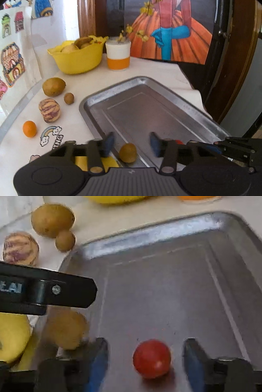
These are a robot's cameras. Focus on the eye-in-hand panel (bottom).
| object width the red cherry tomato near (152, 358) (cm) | 2.3 |
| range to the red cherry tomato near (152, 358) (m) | 0.172 |
